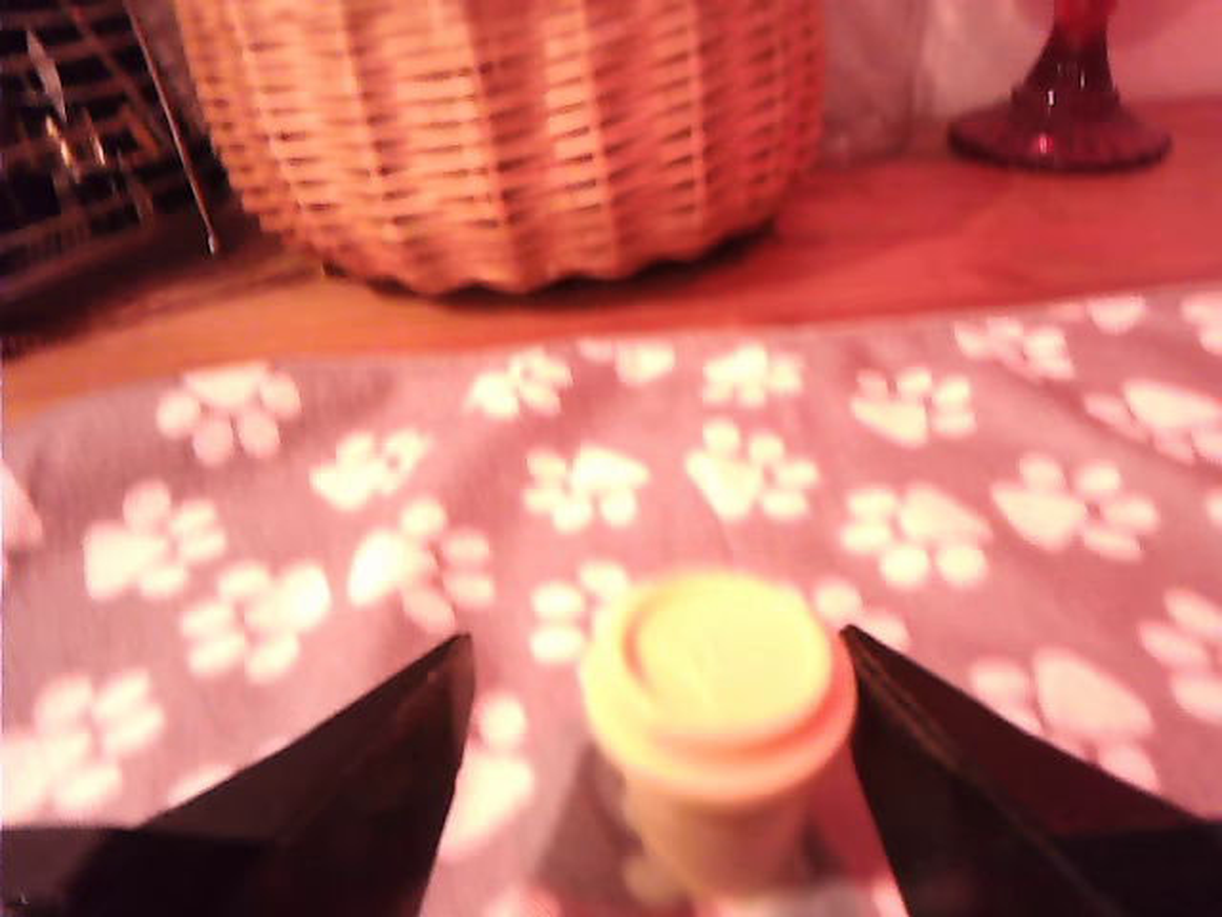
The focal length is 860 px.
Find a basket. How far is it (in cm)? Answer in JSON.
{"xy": [506, 132], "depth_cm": 24.5}
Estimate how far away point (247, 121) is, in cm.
27.2
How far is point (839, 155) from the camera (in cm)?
39.8
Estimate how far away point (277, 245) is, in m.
0.357
